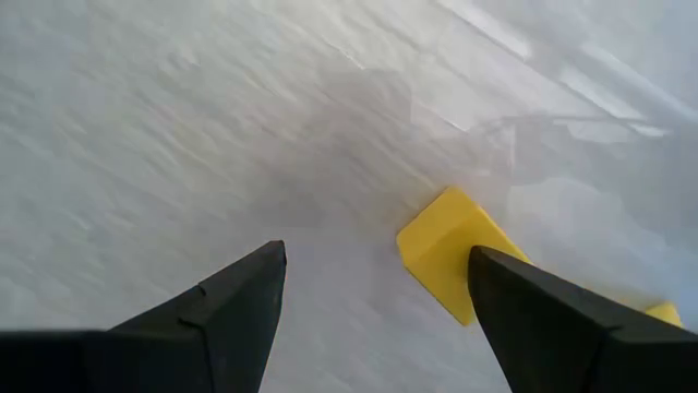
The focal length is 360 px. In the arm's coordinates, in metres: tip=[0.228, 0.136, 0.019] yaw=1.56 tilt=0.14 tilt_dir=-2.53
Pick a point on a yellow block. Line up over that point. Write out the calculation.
Yellow block: pixel (453, 260)
Spot straight below the gripper: (381, 228)
Offset right in the picture ≈ 0.021 m
Offset up in the picture ≈ 0.000 m
Picture right, in the arm's axes = (cos(yaw), sin(yaw)) = (cos(1.56), sin(1.56)) = (0.011, 1.000)
Picture up, in the arm's axes = (-sin(yaw), cos(yaw)) = (-1.000, 0.011)
Move = offset right · picture right + offset up · picture up = 0.021 · (0.011, 1.000) + 0.000 · (-1.000, 0.011) = (0.000, 0.021) m
Target = tip + move = (0.228, 0.136) + (0.000, 0.021) = (0.228, 0.157) m
Distance to move = √(0.000² + 0.021²) = 0.021 m
Lined up already (within 0.02 m)? 0.021 ≥ 0.02, so no
